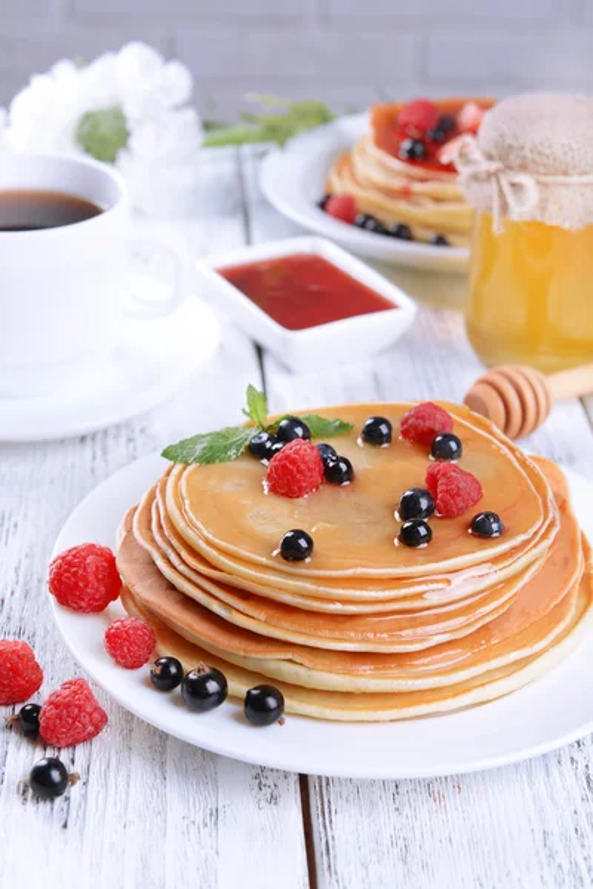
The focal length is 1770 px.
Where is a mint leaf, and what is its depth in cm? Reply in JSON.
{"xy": [211, 446], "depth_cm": 60.7}
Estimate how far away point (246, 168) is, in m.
0.972
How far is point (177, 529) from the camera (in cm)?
57.8
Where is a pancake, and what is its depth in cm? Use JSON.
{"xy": [390, 670], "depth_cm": 54.1}
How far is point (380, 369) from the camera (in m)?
0.757
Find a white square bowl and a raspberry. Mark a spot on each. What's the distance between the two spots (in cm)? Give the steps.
White square bowl: at (320, 335), depth ≈ 73.8 cm
Raspberry: at (85, 578), depth ≈ 57.0 cm
Offset in the image plane ≈ 11.8 cm
Depth offset = 73.8 − 57.0 = 16.8 cm
Straight-line distance = √(offset in the image plane² + depth offset²) = √(11.8² + 16.8²) = 20.5 cm
